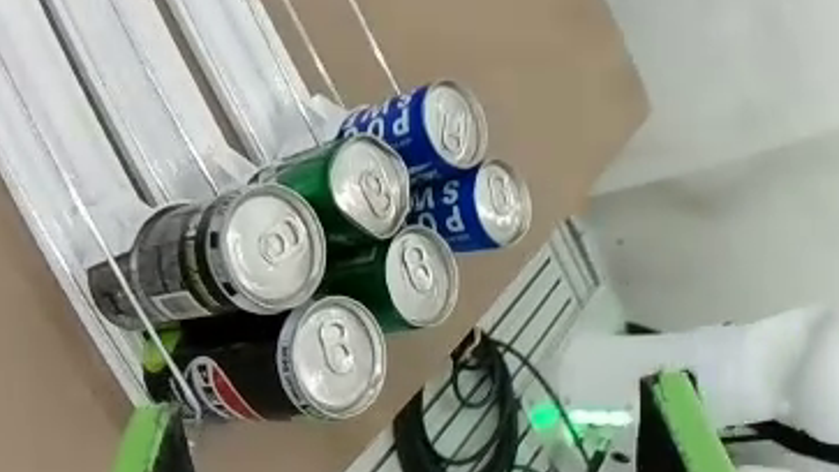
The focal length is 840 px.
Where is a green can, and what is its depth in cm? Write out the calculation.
Location: (350, 177)
Edge pixels: (320, 145), (360, 246)
Apparent size = √((360 − 320)² + (246 − 145)²) = 109 px
Real size ≈ 5.2 cm
Distance from the camera = focal length × real size ÷ apparent size = 840 × 5.2 ÷ 109 = 40.1 cm
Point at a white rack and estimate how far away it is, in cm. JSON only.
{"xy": [98, 15], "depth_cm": 45.7}
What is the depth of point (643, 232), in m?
2.157
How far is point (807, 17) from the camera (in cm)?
170.2
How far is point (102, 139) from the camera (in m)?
0.442
